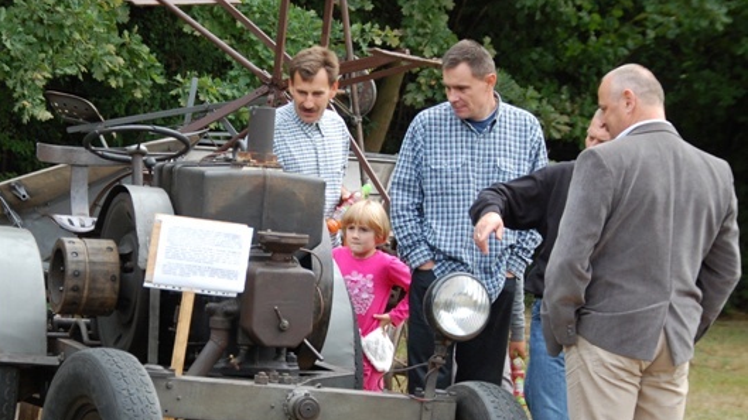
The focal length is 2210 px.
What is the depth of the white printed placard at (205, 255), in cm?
701.0
